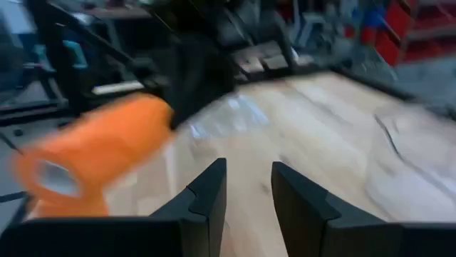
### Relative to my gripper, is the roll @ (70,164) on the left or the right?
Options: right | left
left

